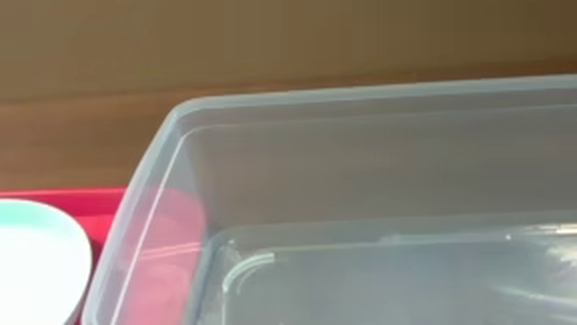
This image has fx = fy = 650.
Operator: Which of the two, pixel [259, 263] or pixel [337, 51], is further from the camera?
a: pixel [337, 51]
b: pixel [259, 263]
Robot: a
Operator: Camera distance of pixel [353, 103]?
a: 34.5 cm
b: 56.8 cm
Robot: a
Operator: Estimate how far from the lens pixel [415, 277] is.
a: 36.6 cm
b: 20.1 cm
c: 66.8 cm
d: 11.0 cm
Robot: a
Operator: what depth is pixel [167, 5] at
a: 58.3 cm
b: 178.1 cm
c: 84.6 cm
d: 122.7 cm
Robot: a
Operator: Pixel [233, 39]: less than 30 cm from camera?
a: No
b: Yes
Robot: a
